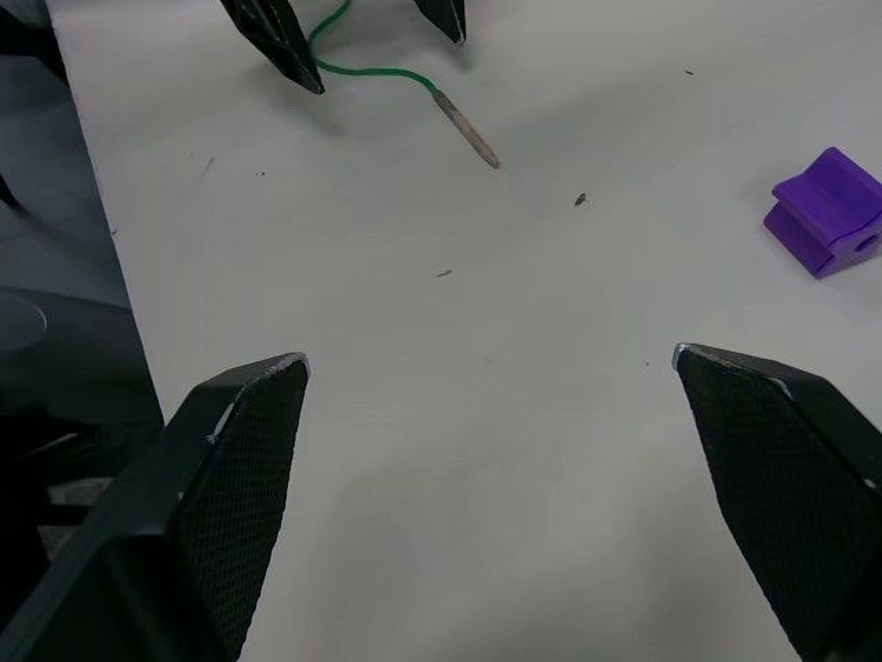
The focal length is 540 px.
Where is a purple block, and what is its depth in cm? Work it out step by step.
Pixel: (824, 217)
Endpoints: (795, 177), (872, 254)
Size in the image = √((872 − 795)² + (254 − 177)²) = 109 px
True size ≈ 3.6 cm
Distance = focal length × true size ÷ size in the image = 540 × 3.6 ÷ 109 = 17.8 cm
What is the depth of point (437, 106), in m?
0.239
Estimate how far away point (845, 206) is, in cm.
16.9
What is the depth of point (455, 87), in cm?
24.6
